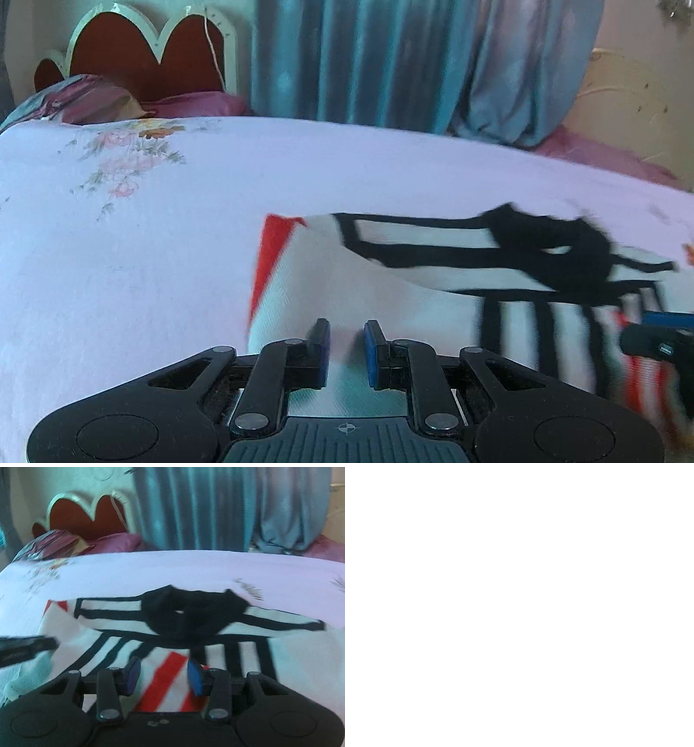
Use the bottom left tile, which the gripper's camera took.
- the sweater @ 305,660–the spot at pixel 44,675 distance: 32.0 centimeters
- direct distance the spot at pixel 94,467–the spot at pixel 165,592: 165.6 centimeters
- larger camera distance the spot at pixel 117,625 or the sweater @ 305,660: the spot at pixel 117,625
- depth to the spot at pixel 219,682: 8.3 centimeters
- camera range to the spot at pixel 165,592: 28.9 centimeters
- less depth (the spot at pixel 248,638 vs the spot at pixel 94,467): the spot at pixel 248,638
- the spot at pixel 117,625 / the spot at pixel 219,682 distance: 20.0 centimeters
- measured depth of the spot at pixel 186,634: 22.3 centimeters
